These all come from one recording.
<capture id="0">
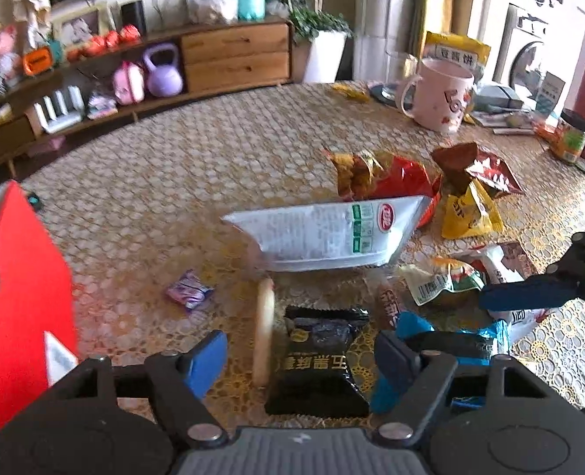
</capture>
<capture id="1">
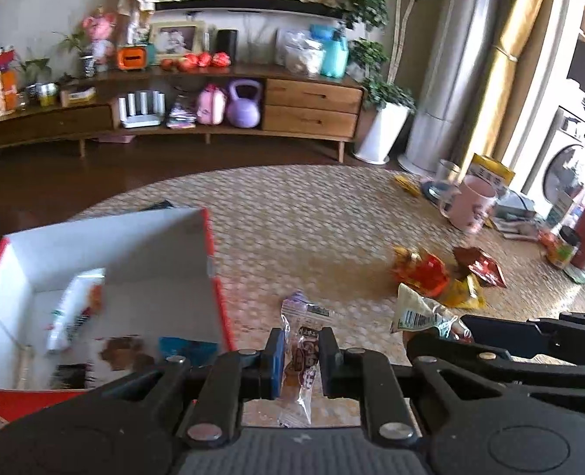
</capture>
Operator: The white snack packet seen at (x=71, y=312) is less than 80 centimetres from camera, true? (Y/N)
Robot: Y.
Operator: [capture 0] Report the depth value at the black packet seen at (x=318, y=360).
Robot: 16.9 centimetres.
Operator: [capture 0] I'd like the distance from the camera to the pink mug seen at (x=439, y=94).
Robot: 39.1 centimetres.
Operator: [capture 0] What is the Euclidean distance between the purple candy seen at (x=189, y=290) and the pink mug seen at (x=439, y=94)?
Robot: 40.2 centimetres.
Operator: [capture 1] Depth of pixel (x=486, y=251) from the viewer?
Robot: 57.0 centimetres.
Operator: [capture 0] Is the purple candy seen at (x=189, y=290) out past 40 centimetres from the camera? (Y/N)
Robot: N.
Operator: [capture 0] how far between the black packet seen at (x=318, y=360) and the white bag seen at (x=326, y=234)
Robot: 7.6 centimetres.
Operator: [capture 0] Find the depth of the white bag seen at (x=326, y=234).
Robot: 20.0 centimetres.
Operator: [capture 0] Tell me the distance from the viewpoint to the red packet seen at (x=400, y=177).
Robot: 22.6 centimetres.
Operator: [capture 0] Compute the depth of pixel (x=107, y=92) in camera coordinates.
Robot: 133.5 centimetres.
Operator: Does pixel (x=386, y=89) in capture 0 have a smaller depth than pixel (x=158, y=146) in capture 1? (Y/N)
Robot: Y.
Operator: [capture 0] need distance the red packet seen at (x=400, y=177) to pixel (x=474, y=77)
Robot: 34.0 centimetres.
